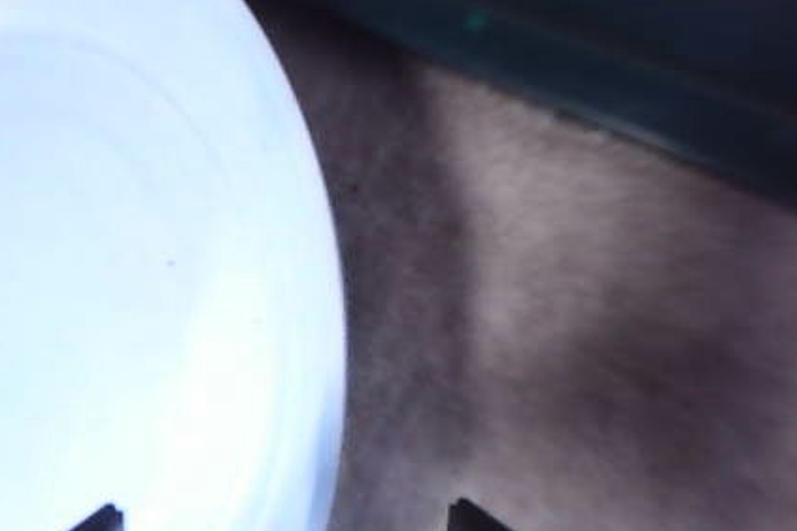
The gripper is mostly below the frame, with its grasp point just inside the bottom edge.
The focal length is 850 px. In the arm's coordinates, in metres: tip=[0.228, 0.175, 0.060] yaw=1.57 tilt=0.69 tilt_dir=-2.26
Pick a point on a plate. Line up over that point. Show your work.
Plate: at (4, 269)
Going straight down, the gripper lands at: (379, 502)
Gap right in the picture ~ -0.089 m
Gap up in the picture ~ 0.045 m
Picture right, in the arm's axes = (cos(yaw), sin(yaw)) = (cos(1.57), sin(1.57)) = (0.001, 1.000)
Picture up, in the arm's axes = (-sin(yaw), cos(yaw)) = (-1.000, 0.001)
Move = gap right * picture right + gap up * picture up = -0.089 * (0.001, 1.000) + 0.045 * (-1.000, 0.001) = (-0.045, -0.089) m
Target = tip + move = (0.228, 0.175) + (-0.045, -0.089) = (0.183, 0.086) m
Length of the move = sqrt((-0.045)**2 + (-0.089)**2) = 0.100 m
Lined up to begin with (within 0.02 m)? 0.100 >= 0.02, so no
